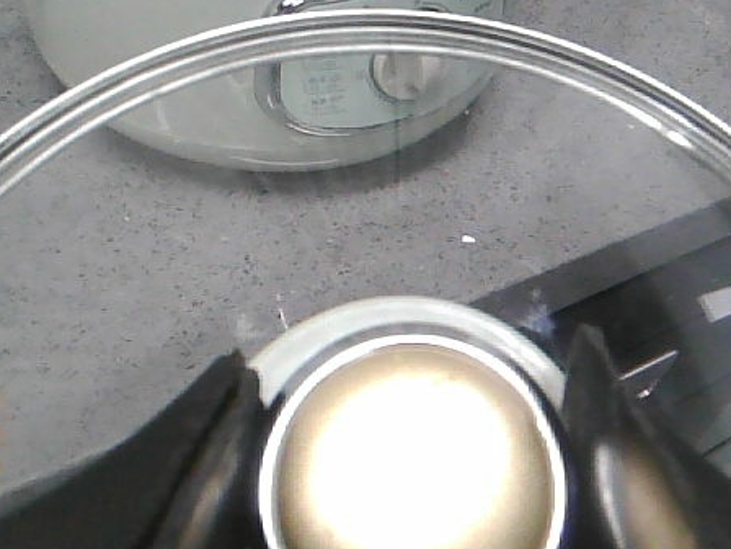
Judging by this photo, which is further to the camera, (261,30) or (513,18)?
(513,18)

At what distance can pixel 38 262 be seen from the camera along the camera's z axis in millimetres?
362

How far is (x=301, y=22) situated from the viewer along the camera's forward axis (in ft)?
0.623

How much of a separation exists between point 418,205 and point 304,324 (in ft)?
0.919

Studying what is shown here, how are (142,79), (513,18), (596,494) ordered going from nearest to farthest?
(596,494) → (142,79) → (513,18)

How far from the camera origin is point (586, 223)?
1.306ft

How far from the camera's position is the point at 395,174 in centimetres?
40.9

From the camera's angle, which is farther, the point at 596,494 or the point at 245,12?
the point at 245,12

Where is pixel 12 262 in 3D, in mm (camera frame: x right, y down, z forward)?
(-152, -6, 362)

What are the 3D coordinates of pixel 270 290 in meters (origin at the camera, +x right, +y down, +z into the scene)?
(-0.042, 0.007, 0.360)

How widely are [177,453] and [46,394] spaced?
0.841ft

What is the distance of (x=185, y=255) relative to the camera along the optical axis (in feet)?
1.208

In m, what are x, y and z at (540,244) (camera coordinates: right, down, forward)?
(0.086, -0.015, 0.387)

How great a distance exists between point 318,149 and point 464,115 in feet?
0.364

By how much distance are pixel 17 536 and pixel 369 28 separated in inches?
5.85

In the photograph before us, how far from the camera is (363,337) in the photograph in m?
0.116

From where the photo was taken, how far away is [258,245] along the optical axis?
37.4cm

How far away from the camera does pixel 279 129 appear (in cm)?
35.1

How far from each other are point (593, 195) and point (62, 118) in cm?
29.6

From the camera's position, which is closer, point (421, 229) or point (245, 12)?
point (245, 12)

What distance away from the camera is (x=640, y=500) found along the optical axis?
3.56 inches

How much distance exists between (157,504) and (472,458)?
0.043 metres

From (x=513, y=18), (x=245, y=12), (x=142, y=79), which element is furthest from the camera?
(x=513, y=18)
